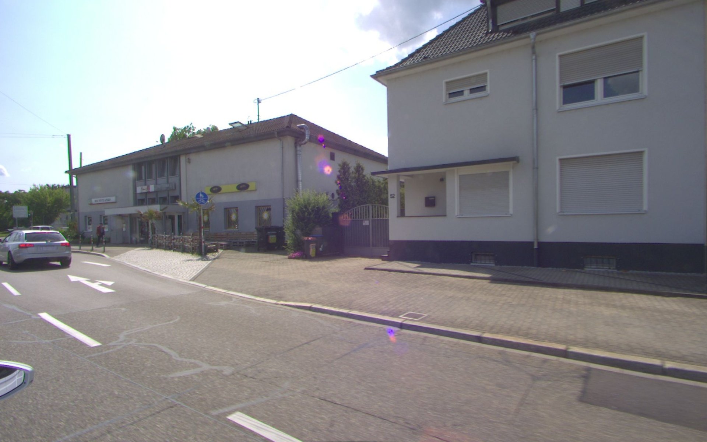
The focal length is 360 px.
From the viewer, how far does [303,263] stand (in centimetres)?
1345

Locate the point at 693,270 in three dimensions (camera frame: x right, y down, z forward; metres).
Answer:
(8.41, 1.02, 8.94)

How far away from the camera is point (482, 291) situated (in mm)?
7784

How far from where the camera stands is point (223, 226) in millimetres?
25208

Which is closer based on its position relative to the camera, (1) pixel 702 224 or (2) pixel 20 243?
(1) pixel 702 224

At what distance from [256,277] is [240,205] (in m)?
14.5

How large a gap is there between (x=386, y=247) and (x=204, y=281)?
7800 mm

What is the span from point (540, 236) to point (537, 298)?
4469mm

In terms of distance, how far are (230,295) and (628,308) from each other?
7917 mm

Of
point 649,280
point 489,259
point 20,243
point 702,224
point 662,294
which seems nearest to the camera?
point 662,294

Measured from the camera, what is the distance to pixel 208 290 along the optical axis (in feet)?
30.3

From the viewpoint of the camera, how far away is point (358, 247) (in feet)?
54.1

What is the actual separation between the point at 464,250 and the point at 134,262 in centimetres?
1406

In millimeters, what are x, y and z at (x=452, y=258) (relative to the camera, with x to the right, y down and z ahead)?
(3337, 1001, 12193)

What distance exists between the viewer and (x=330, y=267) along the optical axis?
12296mm

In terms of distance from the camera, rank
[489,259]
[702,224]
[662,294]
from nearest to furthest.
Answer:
[662,294]
[702,224]
[489,259]

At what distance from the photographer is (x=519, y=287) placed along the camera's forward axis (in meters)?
8.18

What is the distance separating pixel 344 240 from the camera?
666 inches

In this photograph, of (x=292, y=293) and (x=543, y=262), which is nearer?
(x=292, y=293)

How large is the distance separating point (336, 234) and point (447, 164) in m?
6.36

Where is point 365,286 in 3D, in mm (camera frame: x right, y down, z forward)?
(298, 1383, 8928)

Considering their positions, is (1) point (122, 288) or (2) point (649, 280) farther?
(1) point (122, 288)

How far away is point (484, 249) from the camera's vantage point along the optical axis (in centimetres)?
1163
